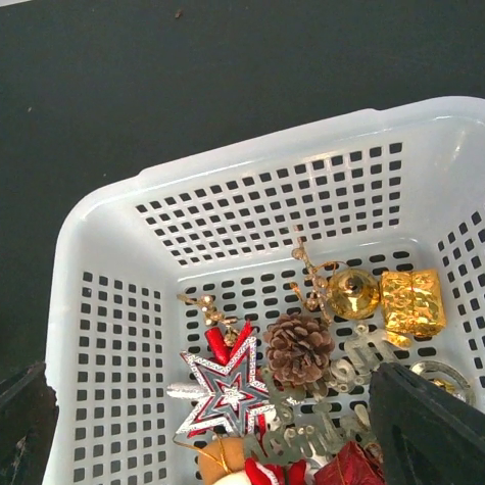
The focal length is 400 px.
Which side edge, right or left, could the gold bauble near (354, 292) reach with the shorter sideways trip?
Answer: right
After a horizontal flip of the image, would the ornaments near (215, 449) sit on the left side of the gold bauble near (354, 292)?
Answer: no
